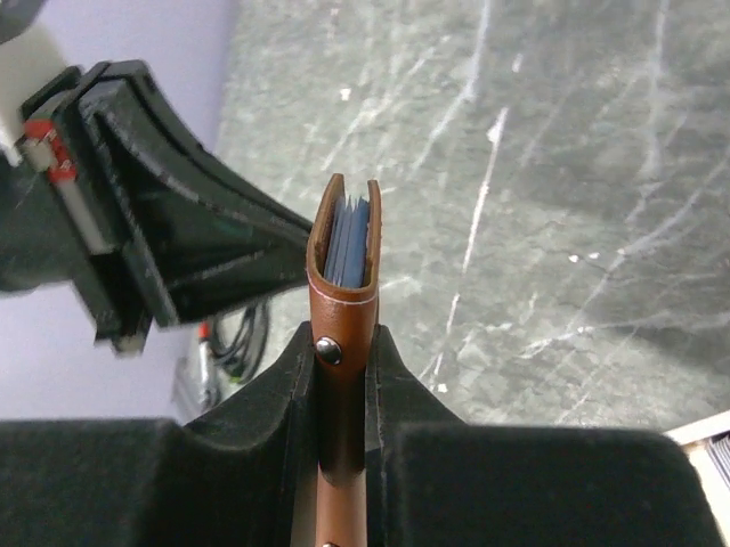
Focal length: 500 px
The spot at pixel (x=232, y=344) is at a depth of 58 centimeters.
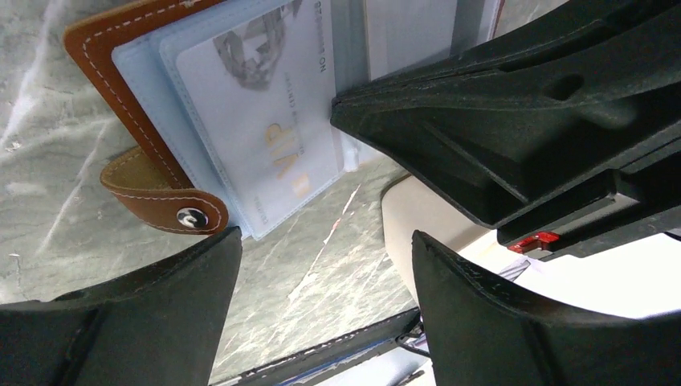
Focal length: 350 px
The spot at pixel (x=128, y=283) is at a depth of 8 centimeters.
